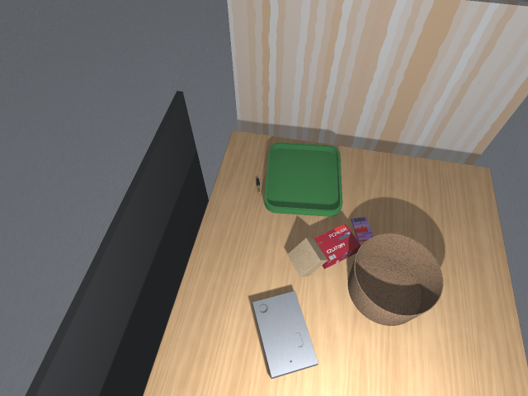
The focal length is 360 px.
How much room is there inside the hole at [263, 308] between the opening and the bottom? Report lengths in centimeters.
0.6
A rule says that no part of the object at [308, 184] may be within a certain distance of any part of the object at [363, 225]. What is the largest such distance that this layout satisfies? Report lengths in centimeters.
3.9
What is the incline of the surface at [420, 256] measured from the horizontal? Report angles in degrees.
86
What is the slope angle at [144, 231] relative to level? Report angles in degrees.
90
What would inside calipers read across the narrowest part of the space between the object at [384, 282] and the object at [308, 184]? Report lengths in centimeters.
14.6
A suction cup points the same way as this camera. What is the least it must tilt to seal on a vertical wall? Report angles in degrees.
57
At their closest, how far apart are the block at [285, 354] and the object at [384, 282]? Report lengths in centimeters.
13.4
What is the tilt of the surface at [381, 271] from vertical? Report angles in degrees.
90
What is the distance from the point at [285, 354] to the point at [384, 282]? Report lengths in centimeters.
32.2
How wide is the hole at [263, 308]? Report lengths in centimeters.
2.1
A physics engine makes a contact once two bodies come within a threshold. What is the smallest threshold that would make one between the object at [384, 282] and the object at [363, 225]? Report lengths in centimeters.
4.5
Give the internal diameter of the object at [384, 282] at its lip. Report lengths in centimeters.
19.9
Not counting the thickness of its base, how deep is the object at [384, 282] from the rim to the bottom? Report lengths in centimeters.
11.1
